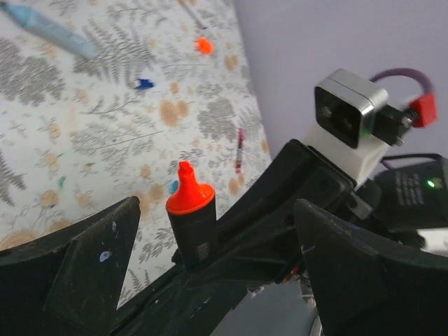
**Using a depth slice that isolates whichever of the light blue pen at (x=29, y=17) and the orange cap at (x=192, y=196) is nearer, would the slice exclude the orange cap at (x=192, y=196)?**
No

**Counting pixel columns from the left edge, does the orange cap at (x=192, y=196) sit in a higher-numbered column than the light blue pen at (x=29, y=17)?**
Yes

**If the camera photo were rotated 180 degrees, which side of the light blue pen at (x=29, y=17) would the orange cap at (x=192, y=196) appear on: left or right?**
Left

